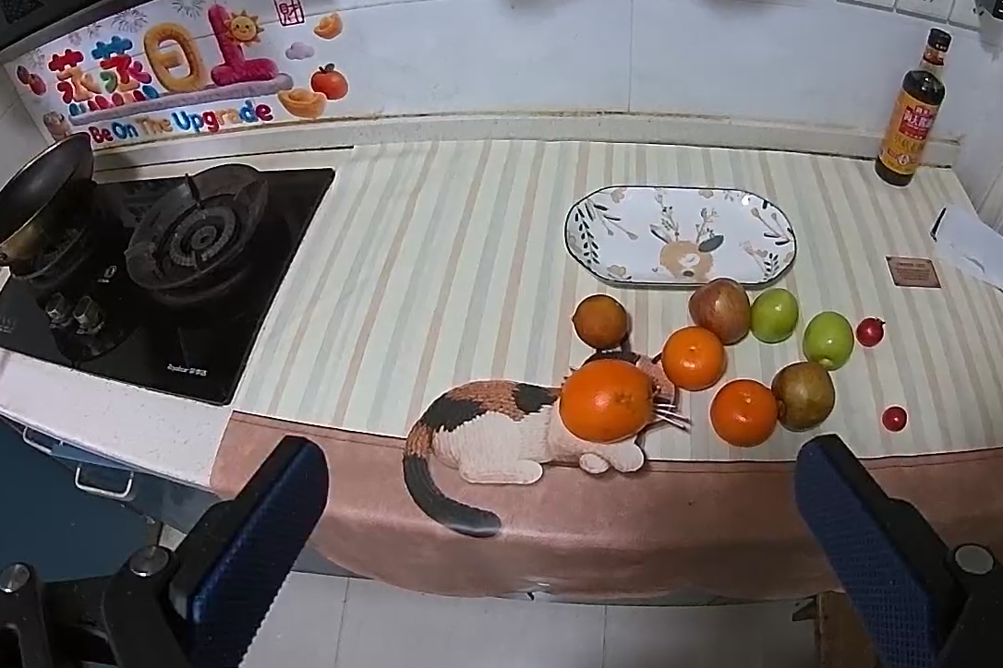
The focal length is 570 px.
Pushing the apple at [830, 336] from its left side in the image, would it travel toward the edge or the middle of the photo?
the edge
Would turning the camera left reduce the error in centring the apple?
no
